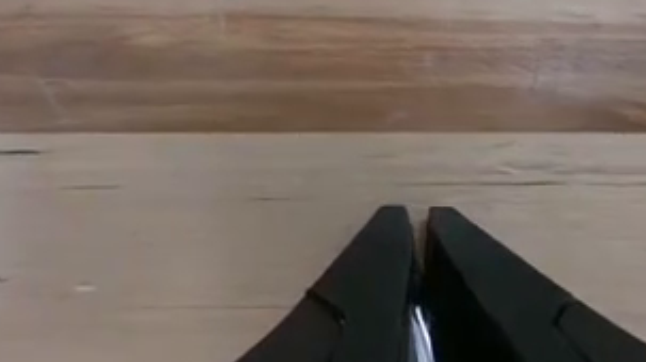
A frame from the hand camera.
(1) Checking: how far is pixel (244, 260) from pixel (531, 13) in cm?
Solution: The distance is about 5.4 centimeters.
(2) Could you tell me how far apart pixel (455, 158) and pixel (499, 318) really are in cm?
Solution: I'd say 3.5 centimeters.
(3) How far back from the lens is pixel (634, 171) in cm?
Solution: I'd estimate 9.7 centimeters.
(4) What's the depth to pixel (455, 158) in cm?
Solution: About 9.8 centimeters from the camera.
